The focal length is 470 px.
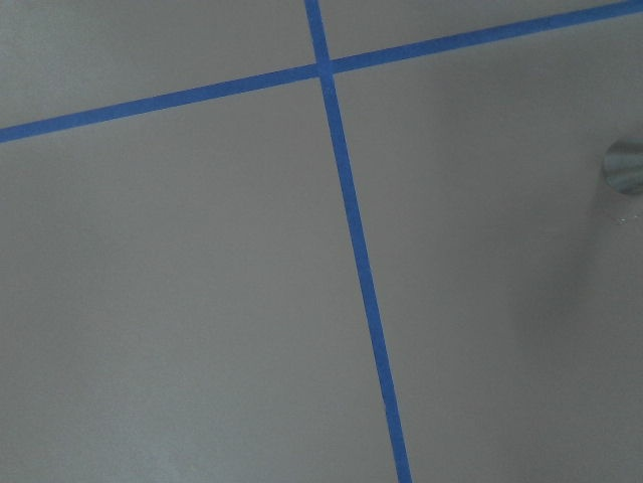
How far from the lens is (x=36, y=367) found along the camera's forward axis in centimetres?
36.2

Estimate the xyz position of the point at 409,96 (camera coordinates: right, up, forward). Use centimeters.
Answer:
(6.4, 10.8, 34.2)

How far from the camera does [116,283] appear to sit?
356 mm

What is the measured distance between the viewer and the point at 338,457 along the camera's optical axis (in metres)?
0.36

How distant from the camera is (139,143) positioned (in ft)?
1.14

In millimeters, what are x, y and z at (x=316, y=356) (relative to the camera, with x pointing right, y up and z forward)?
(-4, -86, 358)

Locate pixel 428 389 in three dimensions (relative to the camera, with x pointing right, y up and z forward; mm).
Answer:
(82, -112, 359)

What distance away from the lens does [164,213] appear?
351mm

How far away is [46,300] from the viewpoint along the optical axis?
357mm

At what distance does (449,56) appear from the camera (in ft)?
1.11

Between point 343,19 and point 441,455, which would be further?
point 441,455

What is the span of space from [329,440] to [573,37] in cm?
35.0

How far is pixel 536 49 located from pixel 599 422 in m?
0.28

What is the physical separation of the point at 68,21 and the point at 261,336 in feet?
0.90

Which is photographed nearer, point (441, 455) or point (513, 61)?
point (513, 61)

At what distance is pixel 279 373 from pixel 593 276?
0.814ft

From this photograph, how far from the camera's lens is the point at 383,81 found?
34.2cm

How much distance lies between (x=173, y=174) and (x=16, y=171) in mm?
119

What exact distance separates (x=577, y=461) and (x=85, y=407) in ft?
1.26

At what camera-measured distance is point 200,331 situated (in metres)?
0.36
